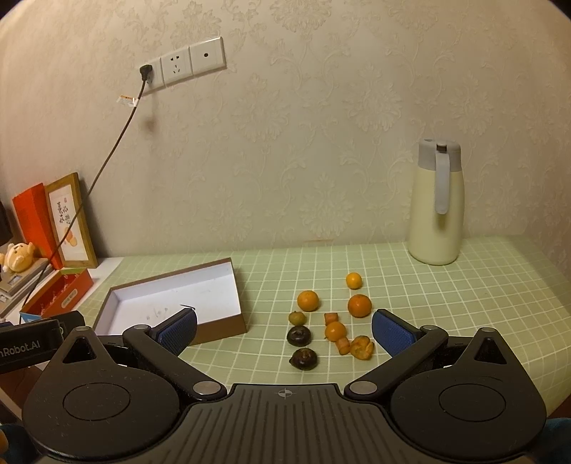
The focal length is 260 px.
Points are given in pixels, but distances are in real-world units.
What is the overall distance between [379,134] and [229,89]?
371 millimetres

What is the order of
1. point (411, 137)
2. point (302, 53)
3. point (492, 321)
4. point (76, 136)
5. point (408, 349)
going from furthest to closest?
point (76, 136) > point (411, 137) > point (302, 53) > point (492, 321) > point (408, 349)

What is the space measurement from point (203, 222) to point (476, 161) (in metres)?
0.765

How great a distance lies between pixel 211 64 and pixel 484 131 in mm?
705

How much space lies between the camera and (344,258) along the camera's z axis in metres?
0.625

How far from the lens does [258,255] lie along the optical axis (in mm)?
697

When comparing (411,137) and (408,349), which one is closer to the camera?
(408,349)

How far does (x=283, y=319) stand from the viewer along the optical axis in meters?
0.478

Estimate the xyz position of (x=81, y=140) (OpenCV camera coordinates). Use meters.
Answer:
(-0.680, -0.352, 0.646)

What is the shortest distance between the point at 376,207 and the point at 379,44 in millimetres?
409

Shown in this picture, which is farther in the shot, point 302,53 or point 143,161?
point 143,161

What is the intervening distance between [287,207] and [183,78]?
44.1 cm

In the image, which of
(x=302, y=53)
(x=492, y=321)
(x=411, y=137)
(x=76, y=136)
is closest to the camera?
(x=492, y=321)

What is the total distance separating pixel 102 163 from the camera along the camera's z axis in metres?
0.679

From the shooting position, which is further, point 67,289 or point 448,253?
point 67,289

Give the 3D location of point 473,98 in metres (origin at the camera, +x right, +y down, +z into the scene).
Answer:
(0.465, -0.364, 0.460)

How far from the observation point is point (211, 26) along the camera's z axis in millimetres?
470

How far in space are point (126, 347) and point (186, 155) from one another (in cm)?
66.3

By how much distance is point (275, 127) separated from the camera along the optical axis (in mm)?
585

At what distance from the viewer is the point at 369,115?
540mm

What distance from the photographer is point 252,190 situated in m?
0.670

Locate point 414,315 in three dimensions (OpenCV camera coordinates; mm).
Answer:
(232, 124, 425)

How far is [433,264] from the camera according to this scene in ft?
1.772
